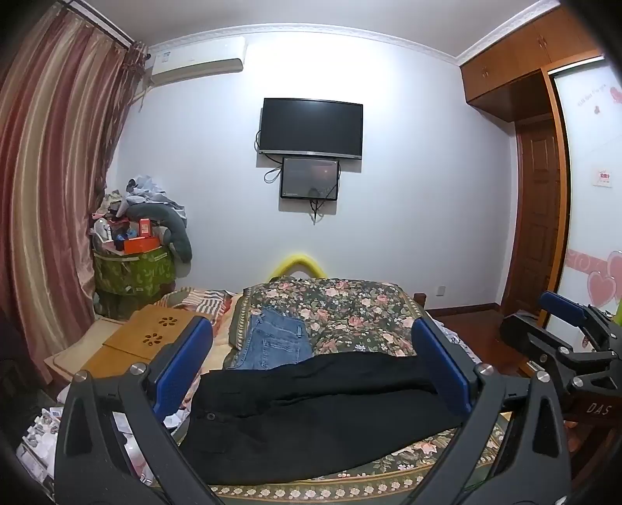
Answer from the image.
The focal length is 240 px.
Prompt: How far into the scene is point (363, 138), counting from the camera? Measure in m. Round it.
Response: I'd estimate 1.60 meters.

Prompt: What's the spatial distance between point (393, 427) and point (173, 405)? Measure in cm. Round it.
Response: It comes to 38 centimeters.

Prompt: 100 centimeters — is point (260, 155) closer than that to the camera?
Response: No.

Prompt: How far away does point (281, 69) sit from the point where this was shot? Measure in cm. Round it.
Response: About 143 centimeters from the camera.

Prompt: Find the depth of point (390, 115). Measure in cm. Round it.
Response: Estimated at 157 centimeters.

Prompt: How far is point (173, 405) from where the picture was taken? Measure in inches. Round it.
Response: 3 inches.

